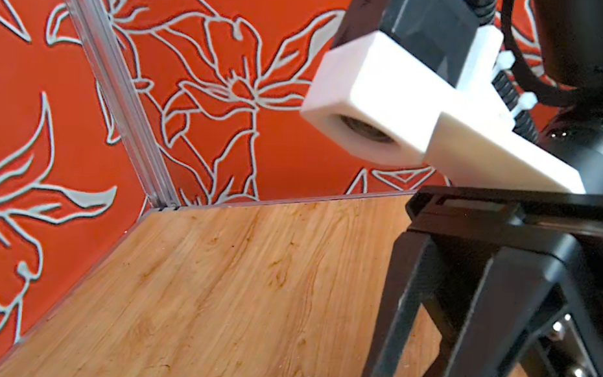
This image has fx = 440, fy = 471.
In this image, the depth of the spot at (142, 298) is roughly 0.581m.
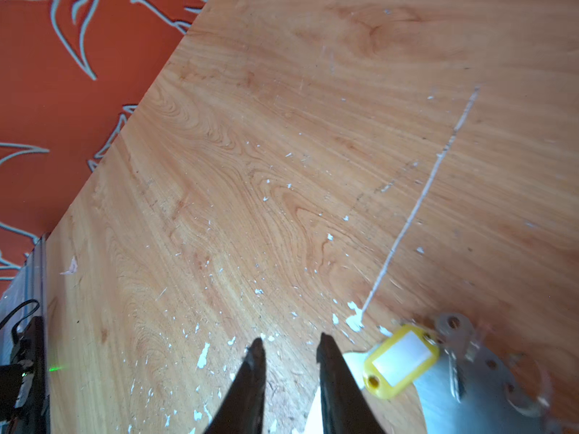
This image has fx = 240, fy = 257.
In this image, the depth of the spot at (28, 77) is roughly 0.425m.
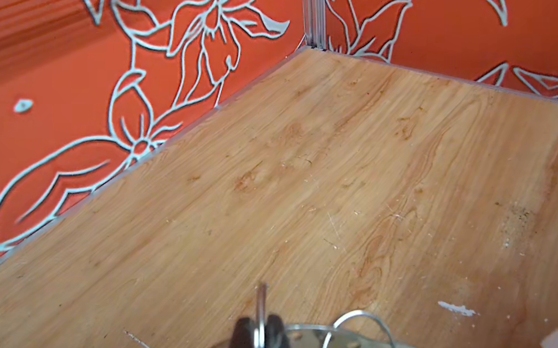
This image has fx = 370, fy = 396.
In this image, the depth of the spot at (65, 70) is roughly 0.436m.
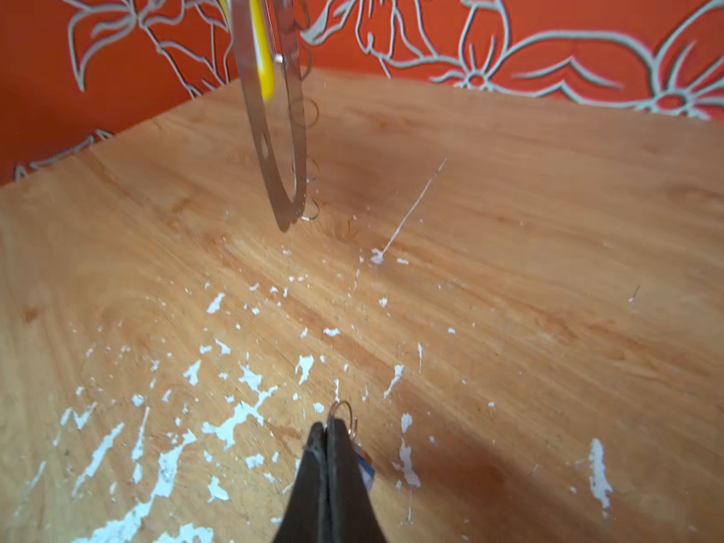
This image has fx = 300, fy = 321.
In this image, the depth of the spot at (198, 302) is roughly 0.244m.
